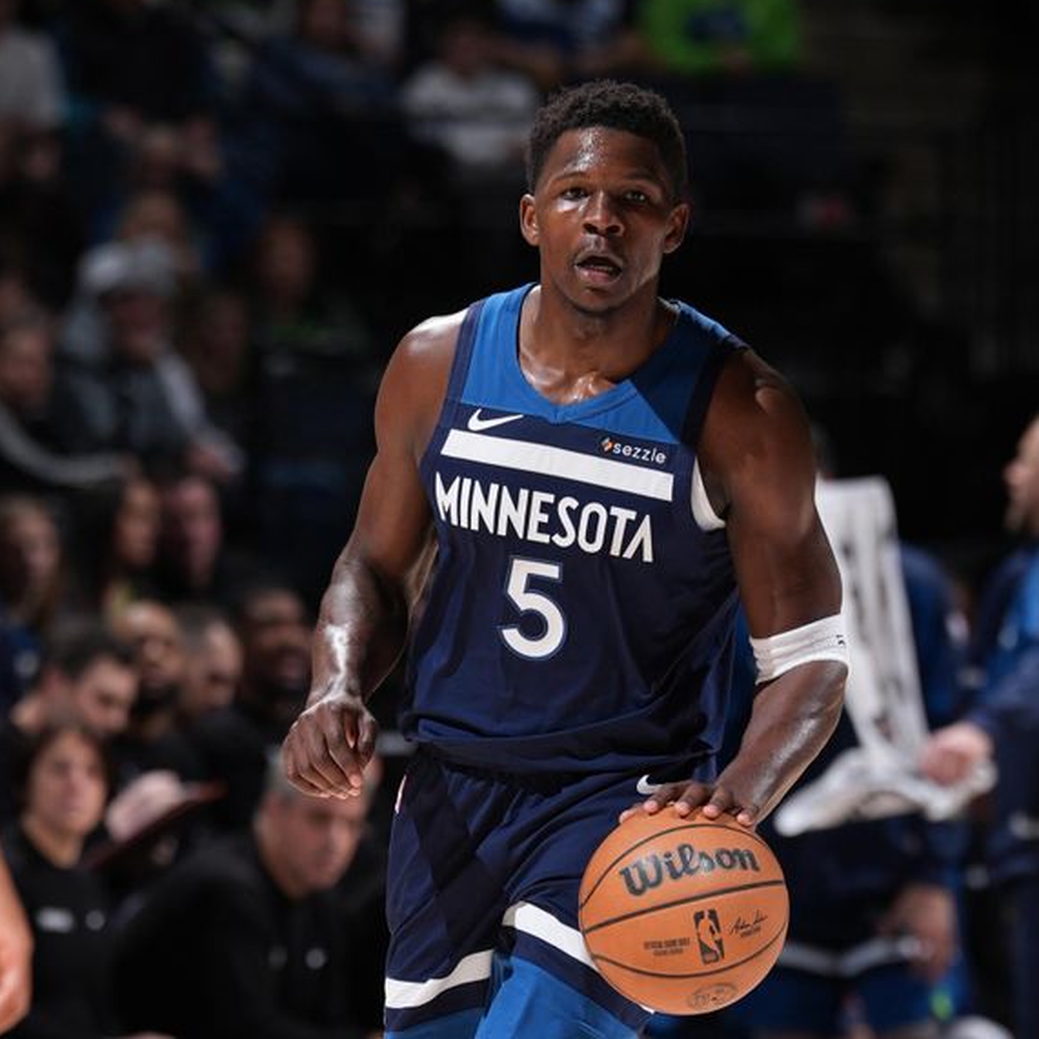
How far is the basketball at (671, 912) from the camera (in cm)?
739.5
